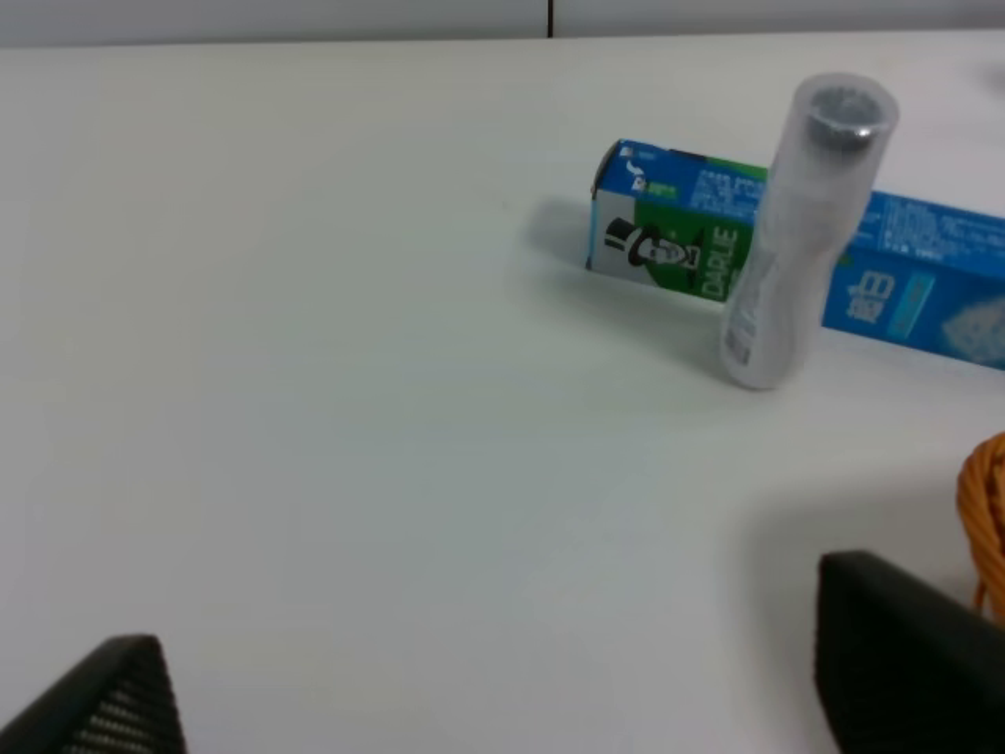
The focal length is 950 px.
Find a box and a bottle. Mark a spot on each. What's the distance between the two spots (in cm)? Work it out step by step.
Box: at (919, 275), depth ≈ 39.7 cm
Bottle: at (842, 117), depth ≈ 31.4 cm
Offset across the image ≈ 7.4 cm
Depth offset = 39.7 − 31.4 = 8.3 cm
Total distance = √(offset across the image² + depth offset²) = √(7.4² + 8.3²) = 11.1 cm
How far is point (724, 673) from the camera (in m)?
0.33
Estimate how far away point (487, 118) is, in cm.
54.9
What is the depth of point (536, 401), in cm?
41.0
